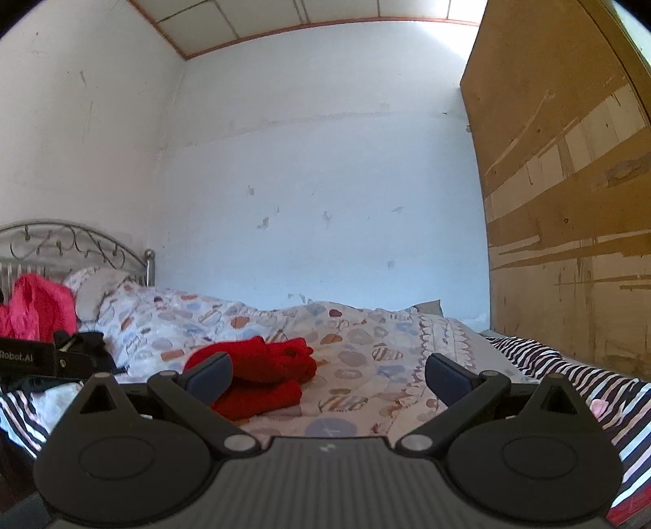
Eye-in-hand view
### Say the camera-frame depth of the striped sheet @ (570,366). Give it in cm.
about 48.1 cm

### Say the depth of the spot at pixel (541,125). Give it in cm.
about 83.4 cm

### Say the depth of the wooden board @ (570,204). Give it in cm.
about 75.8 cm

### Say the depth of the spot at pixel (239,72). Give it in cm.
about 201.1 cm

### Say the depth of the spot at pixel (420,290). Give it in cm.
about 170.5 cm

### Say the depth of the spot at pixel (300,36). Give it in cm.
about 194.9 cm

